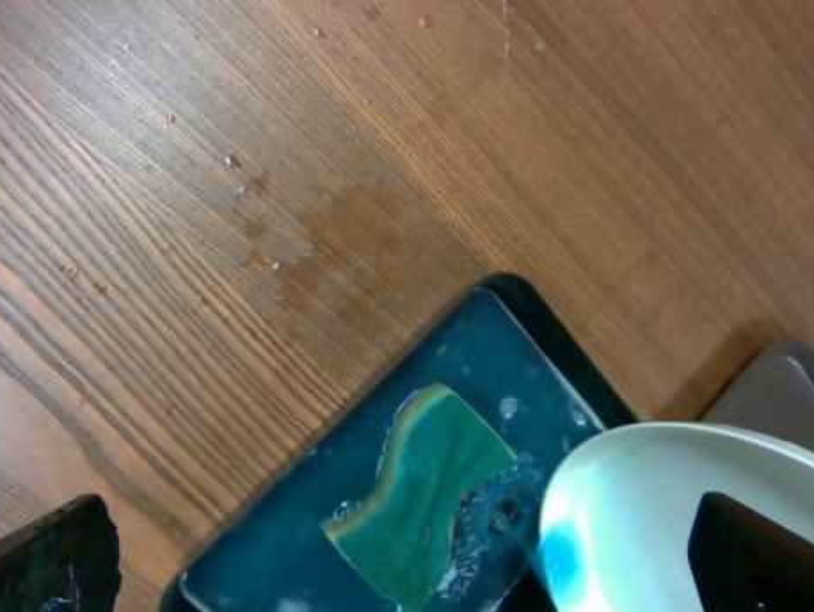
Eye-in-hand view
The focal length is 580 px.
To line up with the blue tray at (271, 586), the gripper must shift left.
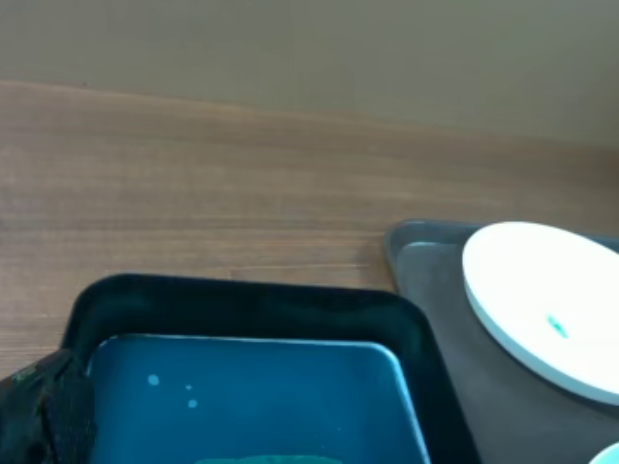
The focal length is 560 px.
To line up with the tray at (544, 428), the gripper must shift right.
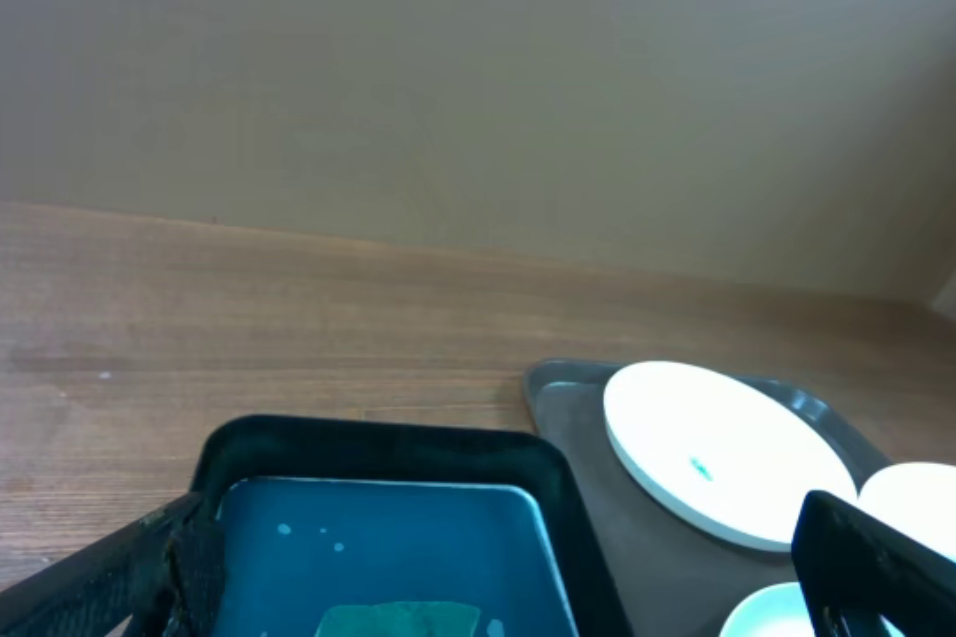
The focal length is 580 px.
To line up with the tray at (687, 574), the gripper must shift right.
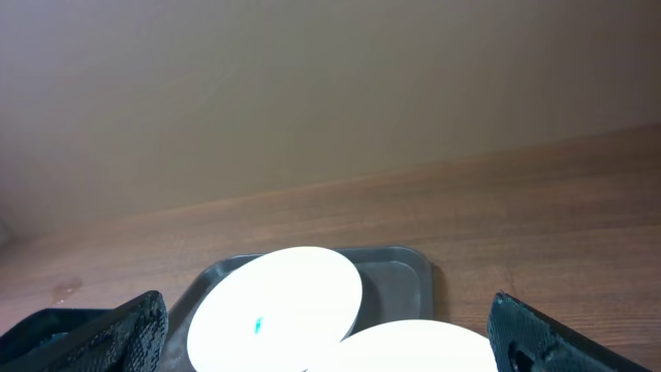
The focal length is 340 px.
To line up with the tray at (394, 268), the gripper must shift right.
